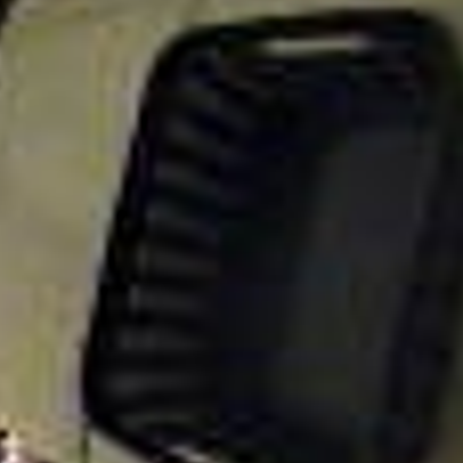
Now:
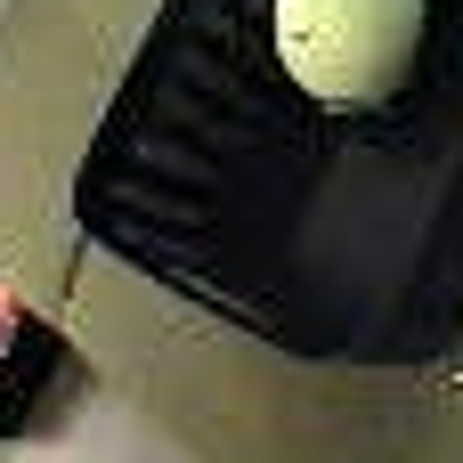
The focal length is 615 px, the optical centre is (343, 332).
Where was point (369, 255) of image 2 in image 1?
[339, 394]
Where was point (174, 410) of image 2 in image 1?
out of view
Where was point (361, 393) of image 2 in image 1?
out of view
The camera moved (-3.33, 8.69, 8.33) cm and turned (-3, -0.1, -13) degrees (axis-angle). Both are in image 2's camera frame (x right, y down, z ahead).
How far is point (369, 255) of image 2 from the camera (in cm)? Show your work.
In image 1: (339, 394)
Lens distortion: small
With the camera's turn undone = (339, 394) rotated by (3, 0.1, 13) degrees = (330, 360)
Disparity in y = 360 − 255 = 105 px
Pixels from centre = 360 − 332 = 28 px
Depth = (focal length × move down − pixels from centre × move ahead) / disparity = (615 × 8.69 − 28 × 8.33) / 105 = (5344.35 − 233.24) / 105 = 5111.11 / 105 = 48.7 cm
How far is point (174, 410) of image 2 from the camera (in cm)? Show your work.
In image 1: out of view, so can't triangulate
Depth by eye ≈ 57.7 cm
